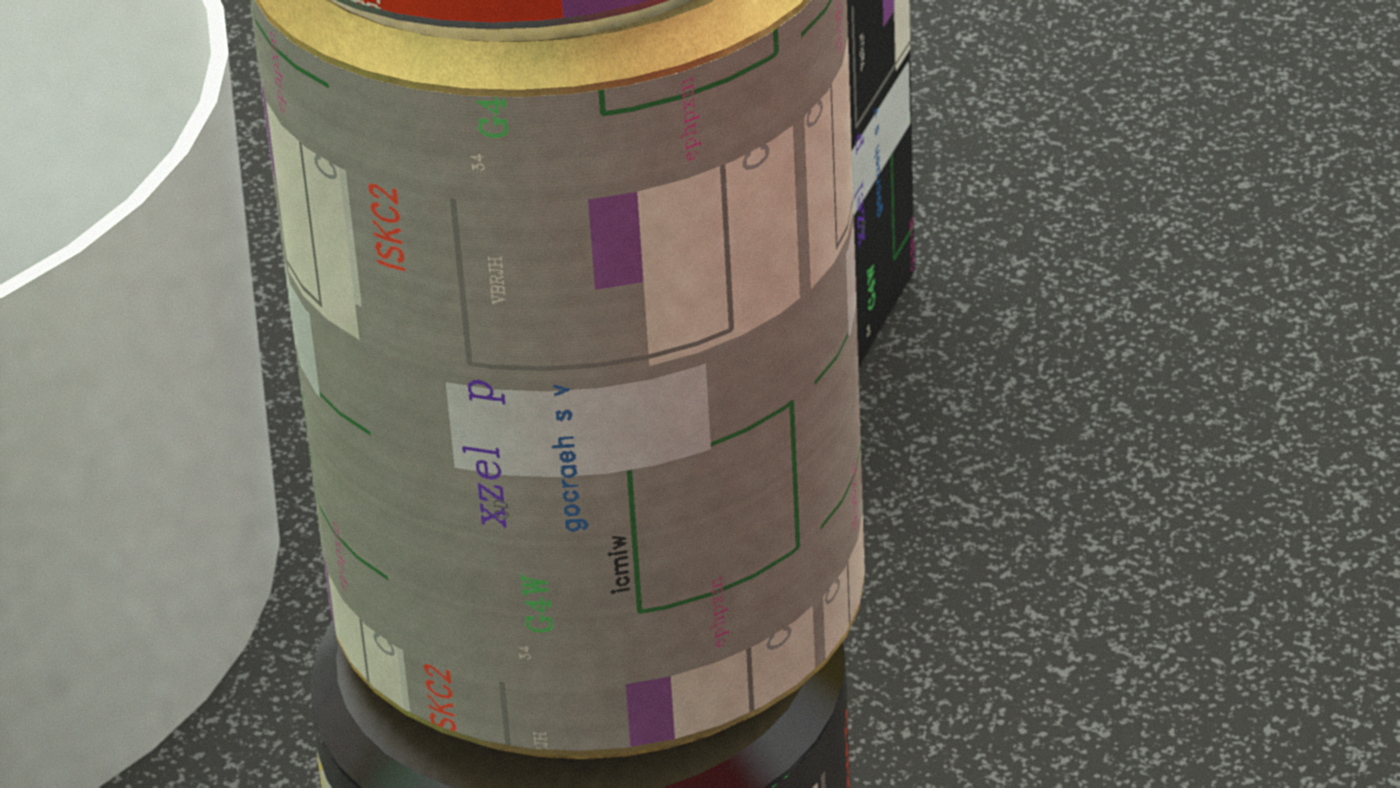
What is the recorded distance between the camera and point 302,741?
0.76 metres

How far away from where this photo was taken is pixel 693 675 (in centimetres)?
51.6

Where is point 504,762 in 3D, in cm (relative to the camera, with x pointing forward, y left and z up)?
(52.6, 2.6, -4.9)

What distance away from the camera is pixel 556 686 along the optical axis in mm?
514

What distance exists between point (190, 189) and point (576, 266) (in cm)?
25.4

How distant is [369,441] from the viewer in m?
0.50

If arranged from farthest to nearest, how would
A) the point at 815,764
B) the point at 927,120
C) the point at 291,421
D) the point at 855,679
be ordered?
1. the point at 927,120
2. the point at 291,421
3. the point at 855,679
4. the point at 815,764

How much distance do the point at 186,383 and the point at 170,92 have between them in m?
0.09

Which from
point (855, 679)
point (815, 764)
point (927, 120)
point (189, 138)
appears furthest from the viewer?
point (927, 120)

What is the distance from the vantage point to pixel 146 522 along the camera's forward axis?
28.78 inches

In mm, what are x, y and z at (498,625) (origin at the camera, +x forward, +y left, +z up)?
(510, 26, -30)

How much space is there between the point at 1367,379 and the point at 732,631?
34.9 cm

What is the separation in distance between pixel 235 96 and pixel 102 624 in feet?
0.81

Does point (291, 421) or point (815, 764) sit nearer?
point (815, 764)

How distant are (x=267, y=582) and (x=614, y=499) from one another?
0.30 meters

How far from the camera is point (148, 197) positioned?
70.1 centimetres

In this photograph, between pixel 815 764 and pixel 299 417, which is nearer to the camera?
pixel 815 764

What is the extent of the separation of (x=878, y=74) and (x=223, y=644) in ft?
0.59

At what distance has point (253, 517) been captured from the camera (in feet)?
2.55

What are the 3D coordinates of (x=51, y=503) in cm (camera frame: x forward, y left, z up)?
(70.7, 11.6, -2.0)

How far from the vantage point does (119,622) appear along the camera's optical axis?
734mm

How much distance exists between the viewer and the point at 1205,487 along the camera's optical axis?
0.81m
